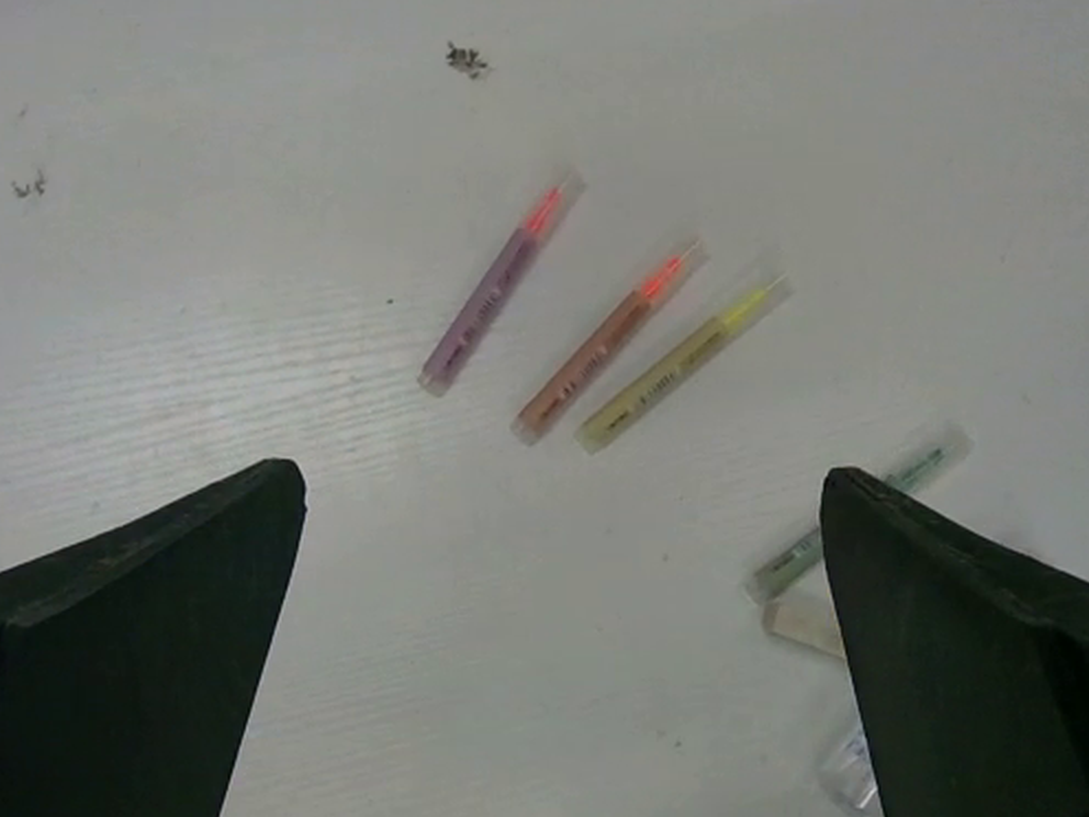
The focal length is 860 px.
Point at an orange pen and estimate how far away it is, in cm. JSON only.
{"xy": [644, 301], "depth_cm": 37.4}
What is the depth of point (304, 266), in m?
0.37
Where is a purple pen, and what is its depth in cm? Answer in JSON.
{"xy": [492, 293], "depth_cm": 37.1}
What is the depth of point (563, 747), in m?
0.34
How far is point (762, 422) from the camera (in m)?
0.37
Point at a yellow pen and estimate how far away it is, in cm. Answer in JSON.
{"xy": [732, 323], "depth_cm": 38.0}
